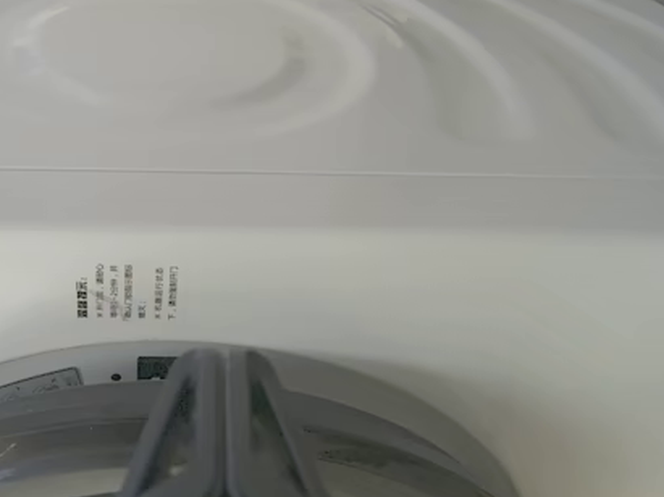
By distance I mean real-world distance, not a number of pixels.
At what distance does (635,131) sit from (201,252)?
255 mm

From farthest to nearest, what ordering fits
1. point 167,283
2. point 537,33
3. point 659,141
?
point 537,33
point 659,141
point 167,283

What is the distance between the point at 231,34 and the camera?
51.6cm

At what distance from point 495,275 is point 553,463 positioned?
13.8 centimetres

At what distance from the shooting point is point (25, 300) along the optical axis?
1.085ft

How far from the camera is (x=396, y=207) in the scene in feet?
1.17

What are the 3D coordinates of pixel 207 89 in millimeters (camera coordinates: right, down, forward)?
(-70, -91, 441)

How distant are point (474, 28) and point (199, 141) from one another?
0.27m

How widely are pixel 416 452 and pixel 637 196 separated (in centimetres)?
15.9

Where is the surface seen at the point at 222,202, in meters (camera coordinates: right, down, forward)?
(-0.048, -0.020, 0.345)

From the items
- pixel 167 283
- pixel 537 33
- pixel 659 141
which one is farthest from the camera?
pixel 537 33

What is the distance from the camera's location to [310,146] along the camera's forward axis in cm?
39.7

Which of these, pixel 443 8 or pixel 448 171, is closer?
pixel 448 171

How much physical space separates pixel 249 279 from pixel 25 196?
10.7cm

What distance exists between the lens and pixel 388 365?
1.254ft

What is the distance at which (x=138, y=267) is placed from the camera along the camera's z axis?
0.33m

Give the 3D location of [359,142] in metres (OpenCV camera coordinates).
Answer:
(0.014, -0.054, 0.406)

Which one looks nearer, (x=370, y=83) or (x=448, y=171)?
(x=448, y=171)

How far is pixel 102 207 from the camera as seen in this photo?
33.0 centimetres

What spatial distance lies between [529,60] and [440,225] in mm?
222

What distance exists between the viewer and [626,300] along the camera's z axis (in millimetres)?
383

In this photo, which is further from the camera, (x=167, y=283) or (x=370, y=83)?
(x=370, y=83)

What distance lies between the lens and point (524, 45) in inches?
21.76
